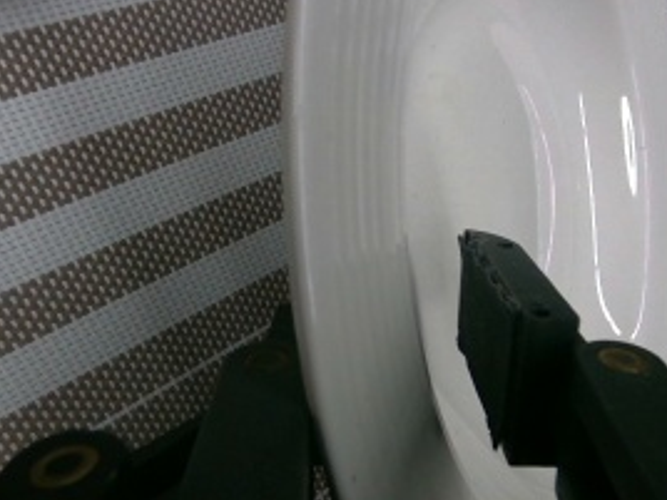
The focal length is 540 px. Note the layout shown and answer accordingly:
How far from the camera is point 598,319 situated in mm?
188

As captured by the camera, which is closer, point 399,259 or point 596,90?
point 399,259

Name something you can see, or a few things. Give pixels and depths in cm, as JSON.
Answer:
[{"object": "plate", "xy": [486, 133], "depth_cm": 16.4}]

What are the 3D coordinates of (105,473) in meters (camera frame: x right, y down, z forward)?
(-0.024, 0.024, 0.059)

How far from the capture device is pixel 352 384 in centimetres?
6.9

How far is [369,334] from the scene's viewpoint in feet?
0.234

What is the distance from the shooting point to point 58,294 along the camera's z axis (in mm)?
117

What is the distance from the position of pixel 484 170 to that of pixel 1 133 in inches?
4.90

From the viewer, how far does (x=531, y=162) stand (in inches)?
6.84

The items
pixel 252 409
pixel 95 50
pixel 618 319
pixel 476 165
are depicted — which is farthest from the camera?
pixel 618 319

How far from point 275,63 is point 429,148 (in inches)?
1.83

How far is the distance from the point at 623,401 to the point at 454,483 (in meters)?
0.032

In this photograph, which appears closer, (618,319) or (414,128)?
(414,128)

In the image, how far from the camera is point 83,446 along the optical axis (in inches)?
2.46

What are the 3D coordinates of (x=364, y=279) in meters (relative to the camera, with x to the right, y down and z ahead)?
(0.004, 0.004, 0.071)

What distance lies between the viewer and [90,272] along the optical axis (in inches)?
4.69

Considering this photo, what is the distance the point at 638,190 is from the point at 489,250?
12.3 centimetres

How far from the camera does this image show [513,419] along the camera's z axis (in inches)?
3.05
